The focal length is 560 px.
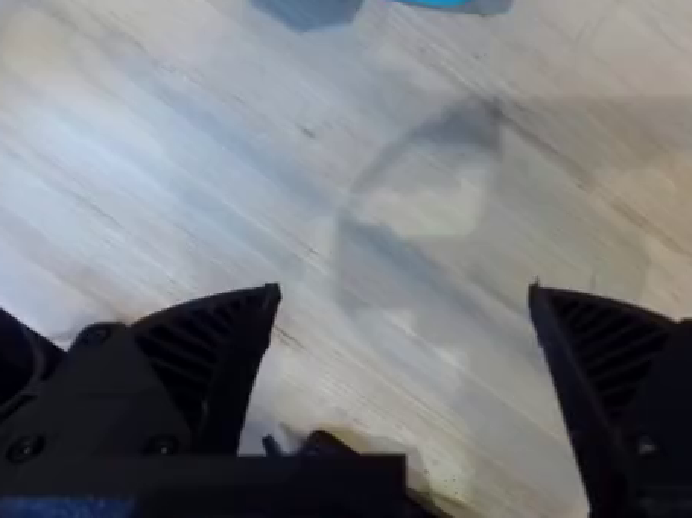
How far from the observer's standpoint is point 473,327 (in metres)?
0.362

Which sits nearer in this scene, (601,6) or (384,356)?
(601,6)

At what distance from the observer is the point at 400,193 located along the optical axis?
349mm

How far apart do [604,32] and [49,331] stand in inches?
16.64

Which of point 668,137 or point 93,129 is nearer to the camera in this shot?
point 668,137

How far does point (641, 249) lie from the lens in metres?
0.328

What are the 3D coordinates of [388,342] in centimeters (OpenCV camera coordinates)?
(2.9, 5.7, 37.7)

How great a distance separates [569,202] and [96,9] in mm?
314

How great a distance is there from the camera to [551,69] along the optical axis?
0.311 meters

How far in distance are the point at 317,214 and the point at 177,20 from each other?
0.145m

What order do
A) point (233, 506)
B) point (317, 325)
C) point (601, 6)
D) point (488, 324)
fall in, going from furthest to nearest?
point (317, 325) > point (488, 324) > point (601, 6) > point (233, 506)

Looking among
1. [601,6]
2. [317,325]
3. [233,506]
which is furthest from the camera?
[317,325]

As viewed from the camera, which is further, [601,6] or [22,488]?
[601,6]

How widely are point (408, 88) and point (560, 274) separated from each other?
0.149m

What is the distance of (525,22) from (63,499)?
1.019ft

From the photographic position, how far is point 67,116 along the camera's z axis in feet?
1.245

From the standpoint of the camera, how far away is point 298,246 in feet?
1.220

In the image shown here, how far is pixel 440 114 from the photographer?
1.086 ft

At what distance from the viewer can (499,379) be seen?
36.9 centimetres

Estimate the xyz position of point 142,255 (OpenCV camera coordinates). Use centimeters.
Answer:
(-13.8, -0.2, 39.6)

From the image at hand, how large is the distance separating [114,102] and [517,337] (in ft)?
0.990

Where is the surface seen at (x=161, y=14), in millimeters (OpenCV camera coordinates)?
(-111, -150, 349)

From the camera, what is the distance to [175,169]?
0.374 m
